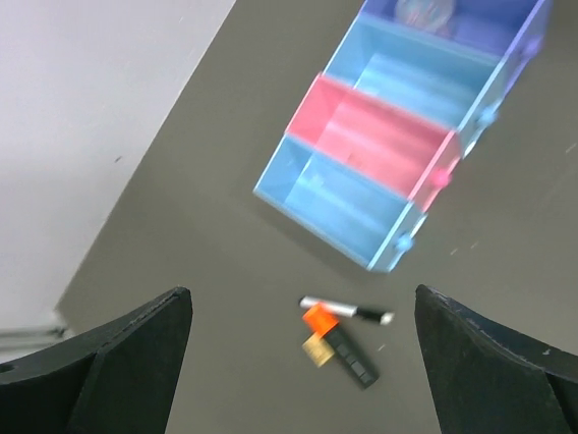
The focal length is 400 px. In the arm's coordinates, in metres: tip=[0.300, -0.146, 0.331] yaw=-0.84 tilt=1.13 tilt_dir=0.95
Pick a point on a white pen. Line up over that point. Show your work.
White pen: pixel (341, 310)
Spot straight below the gripper: (432, 318)
Gap right in the image ~ -0.098 m
Gap up in the image ~ 0.011 m
Image right, in the arm's axes = (cos(yaw), sin(yaw)) = (cos(-0.84), sin(-0.84)) = (0.667, -0.745)
Image up, in the arm's axes = (-sin(yaw), cos(yaw)) = (0.745, 0.667)
Move = gap right * image right + gap up * image up = -0.098 * (0.667, -0.745) + 0.011 * (0.745, 0.667) = (-0.057, 0.080) m
Target = tip + move = (0.300, -0.146) + (-0.057, 0.080) = (0.243, -0.066) m
Length of the move = sqrt((-0.057)**2 + 0.080**2) = 0.098 m
Lined up before the move (within 0.02 m)? 0.098 >= 0.02, so no
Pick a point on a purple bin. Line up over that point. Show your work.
Purple bin: pixel (507, 30)
Spot straight below the gripper: (432, 318)
Gap right in the image ~ 0.105 m
Gap up in the image ~ 0.302 m
Image right, in the arm's axes = (cos(yaw), sin(yaw)) = (cos(-0.84), sin(-0.84)) = (0.667, -0.745)
Image up, in the arm's axes = (-sin(yaw), cos(yaw)) = (0.745, 0.667)
Move = gap right * image right + gap up * image up = 0.105 * (0.667, -0.745) + 0.302 * (0.745, 0.667) = (0.295, 0.123) m
Target = tip + move = (0.300, -0.146) + (0.295, 0.123) = (0.595, -0.023) m
Length of the move = sqrt(0.295**2 + 0.123**2) = 0.320 m
Lined up before the move (within 0.02 m)? 0.320 >= 0.02, so no
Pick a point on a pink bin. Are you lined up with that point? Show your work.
Pink bin: pixel (400, 150)
Spot straight below the gripper: (432, 318)
Gap right in the image ~ -0.019 m
Gap up in the image ~ 0.190 m
Image right, in the arm's axes = (cos(yaw), sin(yaw)) = (cos(-0.84), sin(-0.84)) = (0.667, -0.745)
Image up, in the arm's axes = (-sin(yaw), cos(yaw)) = (0.745, 0.667)
Move = gap right * image right + gap up * image up = -0.019 * (0.667, -0.745) + 0.190 * (0.745, 0.667) = (0.129, 0.141) m
Target = tip + move = (0.300, -0.146) + (0.129, 0.141) = (0.429, -0.005) m
Length of the move = sqrt(0.129**2 + 0.141**2) = 0.191 m
Lined up (within 0.02 m)? 0.191 >= 0.02, so no
